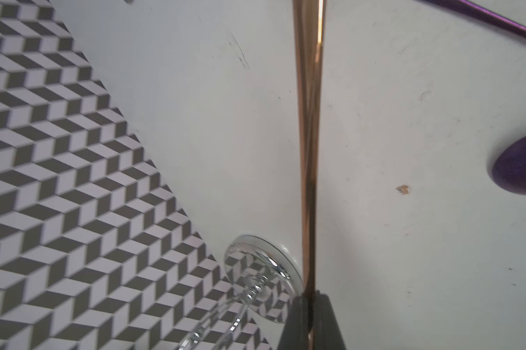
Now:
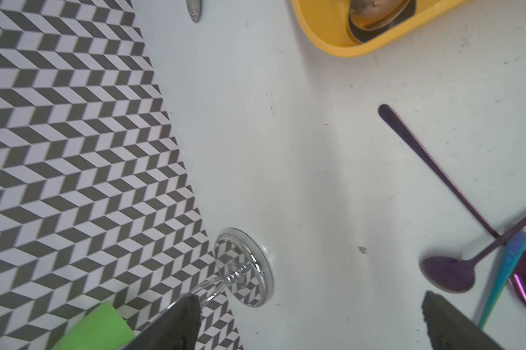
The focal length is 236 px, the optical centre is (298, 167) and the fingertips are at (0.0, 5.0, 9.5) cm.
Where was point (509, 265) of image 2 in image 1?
out of view
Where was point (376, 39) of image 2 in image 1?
out of view
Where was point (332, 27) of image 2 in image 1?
out of view
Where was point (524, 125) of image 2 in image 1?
out of view
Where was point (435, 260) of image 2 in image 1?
[513, 155]
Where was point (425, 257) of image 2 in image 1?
[495, 157]
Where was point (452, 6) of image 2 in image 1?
out of view
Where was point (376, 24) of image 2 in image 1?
out of view
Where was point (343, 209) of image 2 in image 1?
[363, 147]
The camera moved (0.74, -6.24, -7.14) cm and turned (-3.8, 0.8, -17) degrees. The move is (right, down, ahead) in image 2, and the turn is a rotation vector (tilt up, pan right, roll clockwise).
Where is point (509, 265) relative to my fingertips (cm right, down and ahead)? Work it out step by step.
Match in image 1: out of view, so can't triangulate
Depth ≈ 19.3 cm
Right of the camera ≈ 17.2 cm
Down from the camera ≈ 7.4 cm
From the fingertips = (right, down, depth) - fingertips = (17.2, 7.4, 19.3) - (0.0, 5.0, 9.5) = (17.2, 2.4, 9.8) cm
Between the fingers? no
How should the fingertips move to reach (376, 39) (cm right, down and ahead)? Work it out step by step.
Match in image 1: out of view, so can't triangulate
Depth ≈ 14.5 cm
Right of the camera ≈ 4.8 cm
Down from the camera ≈ -7.4 cm
From the fingertips = (right, down, depth) - fingertips = (4.8, -7.4, 14.5) - (0.0, 5.0, 9.5) = (4.8, -12.4, 5.0) cm
Between the fingers? no
